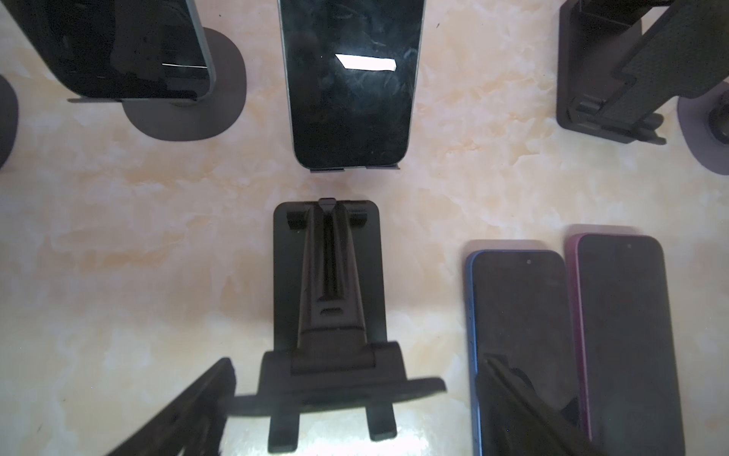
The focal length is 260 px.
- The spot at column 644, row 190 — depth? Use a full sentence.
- The distance from the camera to the spot at column 644, row 190 comes out to 20.7 cm.
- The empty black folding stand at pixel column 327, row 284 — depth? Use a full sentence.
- The distance from the camera to the empty black folding stand at pixel column 327, row 284 comes out to 11.0 cm.
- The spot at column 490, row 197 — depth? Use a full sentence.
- The distance from the camera to the spot at column 490, row 197 comes out to 19.2 cm.
